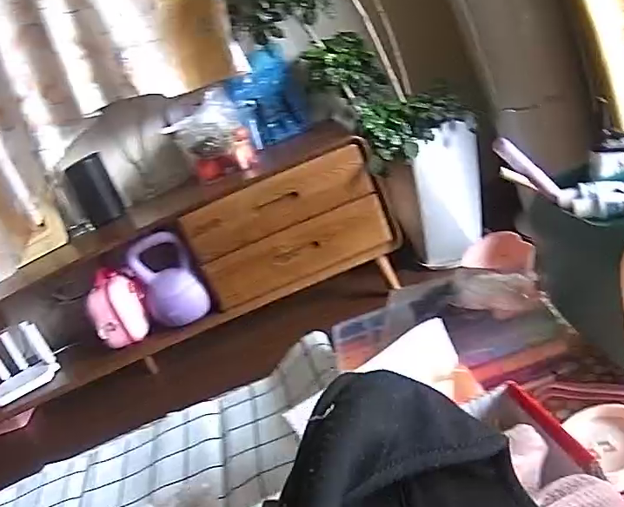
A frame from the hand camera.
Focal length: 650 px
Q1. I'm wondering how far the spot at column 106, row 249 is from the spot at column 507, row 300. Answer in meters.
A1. My estimate is 1.386 m.

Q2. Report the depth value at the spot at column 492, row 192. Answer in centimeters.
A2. That's 187.2 cm.

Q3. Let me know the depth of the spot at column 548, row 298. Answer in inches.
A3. It's 19.9 in away.

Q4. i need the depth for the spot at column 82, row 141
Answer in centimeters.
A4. I'd estimate 188.2 cm.

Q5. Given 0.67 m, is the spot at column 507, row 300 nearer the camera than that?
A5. Yes.

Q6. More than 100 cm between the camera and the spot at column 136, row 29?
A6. Yes.

